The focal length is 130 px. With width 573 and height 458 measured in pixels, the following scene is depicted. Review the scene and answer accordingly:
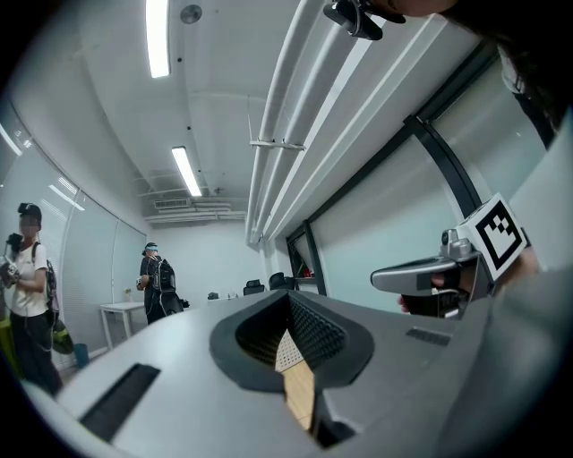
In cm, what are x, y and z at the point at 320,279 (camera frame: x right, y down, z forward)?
(47.1, 73.1, 174.6)

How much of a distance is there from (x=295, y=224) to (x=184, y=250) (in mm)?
2966

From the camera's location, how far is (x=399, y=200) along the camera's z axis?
2.628 ft

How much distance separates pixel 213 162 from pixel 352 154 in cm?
263.2

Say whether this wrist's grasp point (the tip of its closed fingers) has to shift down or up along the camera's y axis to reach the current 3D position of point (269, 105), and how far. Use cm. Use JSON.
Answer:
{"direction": "up", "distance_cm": 78.5}

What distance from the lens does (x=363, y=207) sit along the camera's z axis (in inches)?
44.43

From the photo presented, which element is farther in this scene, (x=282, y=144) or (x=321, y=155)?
(x=321, y=155)

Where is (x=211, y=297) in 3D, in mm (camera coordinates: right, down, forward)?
(-1642, 1586, 2582)

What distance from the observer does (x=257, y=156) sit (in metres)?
1.022

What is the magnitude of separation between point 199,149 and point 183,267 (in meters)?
2.743

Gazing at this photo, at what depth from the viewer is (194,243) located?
316.8 centimetres

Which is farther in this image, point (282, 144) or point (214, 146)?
point (214, 146)

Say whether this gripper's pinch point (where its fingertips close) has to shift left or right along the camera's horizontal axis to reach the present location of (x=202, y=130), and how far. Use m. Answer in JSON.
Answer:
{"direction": "left", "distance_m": 1.383}

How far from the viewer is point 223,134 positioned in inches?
76.27

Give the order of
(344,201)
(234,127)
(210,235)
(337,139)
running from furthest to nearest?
(210,235)
(234,127)
(344,201)
(337,139)

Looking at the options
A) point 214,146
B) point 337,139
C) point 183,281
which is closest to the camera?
point 337,139

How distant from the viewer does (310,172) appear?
4.341 feet

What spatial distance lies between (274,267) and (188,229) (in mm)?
2578

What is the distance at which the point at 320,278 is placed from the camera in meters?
1.752

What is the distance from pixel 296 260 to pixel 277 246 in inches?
19.13

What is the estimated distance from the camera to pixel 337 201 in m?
1.450

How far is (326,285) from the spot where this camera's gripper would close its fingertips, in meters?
1.876

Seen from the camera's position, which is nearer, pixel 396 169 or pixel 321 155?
pixel 396 169

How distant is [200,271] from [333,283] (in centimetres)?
306.7

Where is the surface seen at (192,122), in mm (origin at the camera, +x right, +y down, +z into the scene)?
(-1485, -1646, 1571)

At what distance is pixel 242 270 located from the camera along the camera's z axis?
3303mm

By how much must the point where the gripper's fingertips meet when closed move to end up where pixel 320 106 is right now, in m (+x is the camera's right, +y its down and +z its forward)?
(0.218, -0.827, 0.571)
